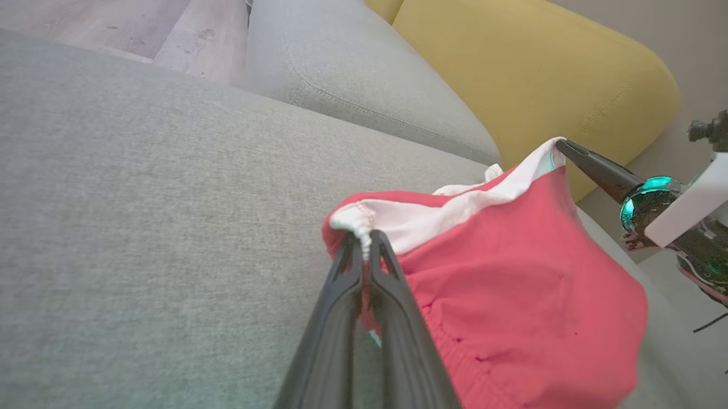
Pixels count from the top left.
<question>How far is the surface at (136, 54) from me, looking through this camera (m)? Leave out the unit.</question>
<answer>0.813</answer>
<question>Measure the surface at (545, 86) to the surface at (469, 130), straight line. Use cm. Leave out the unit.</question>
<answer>25.0</answer>
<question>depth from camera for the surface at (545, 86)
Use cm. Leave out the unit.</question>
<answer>66.2</answer>
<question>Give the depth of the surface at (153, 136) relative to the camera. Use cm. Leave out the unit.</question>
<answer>15.0</answer>
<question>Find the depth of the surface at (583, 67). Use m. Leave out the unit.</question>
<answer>0.598</answer>
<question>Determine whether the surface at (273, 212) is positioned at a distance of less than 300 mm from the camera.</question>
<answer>Yes.</answer>
